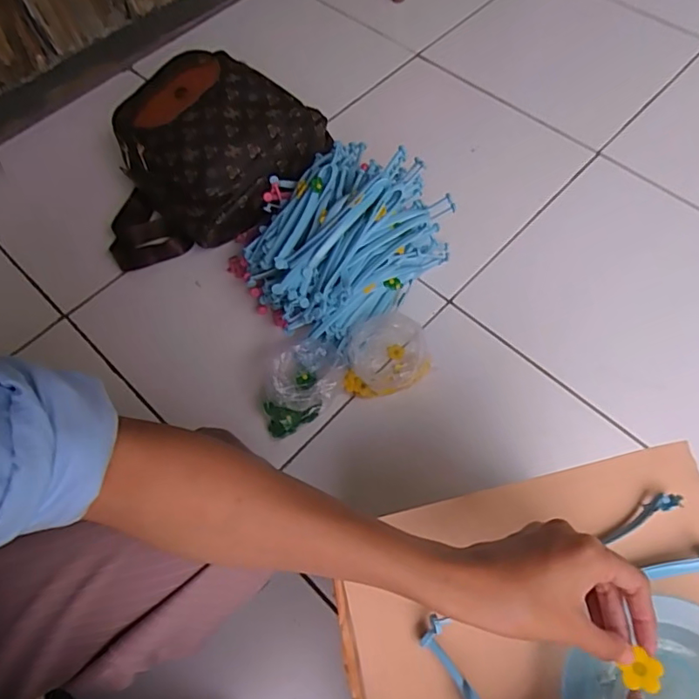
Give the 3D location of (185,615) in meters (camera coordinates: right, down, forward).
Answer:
(-0.103, 0.167, 0.329)

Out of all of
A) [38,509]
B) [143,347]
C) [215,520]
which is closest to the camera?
[38,509]

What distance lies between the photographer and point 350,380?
0.675 meters

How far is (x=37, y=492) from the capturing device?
23.8 cm

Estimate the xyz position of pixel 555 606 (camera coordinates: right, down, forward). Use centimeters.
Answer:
(11.1, 13.8, 28.1)

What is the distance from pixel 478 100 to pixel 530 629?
903 millimetres

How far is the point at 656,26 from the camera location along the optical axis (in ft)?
3.191

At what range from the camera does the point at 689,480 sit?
1.282 feet

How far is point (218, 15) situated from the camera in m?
1.013

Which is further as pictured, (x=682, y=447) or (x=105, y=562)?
(x=682, y=447)

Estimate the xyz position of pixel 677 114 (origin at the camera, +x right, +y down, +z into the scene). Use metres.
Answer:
(0.678, -0.485, 1.079)

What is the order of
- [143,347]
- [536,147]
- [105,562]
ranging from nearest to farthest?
[105,562] < [143,347] < [536,147]

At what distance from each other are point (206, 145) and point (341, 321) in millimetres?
298

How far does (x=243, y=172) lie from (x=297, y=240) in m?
0.144

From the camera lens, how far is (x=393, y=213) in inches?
25.78

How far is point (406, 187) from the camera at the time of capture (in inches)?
25.62

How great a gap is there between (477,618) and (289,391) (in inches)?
15.27

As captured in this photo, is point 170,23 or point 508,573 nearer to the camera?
point 508,573

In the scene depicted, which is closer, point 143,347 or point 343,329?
point 343,329

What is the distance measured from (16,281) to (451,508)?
2.330 feet

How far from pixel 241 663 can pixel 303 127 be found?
667 millimetres

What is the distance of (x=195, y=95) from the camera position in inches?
28.42

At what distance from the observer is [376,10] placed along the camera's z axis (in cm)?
102.0
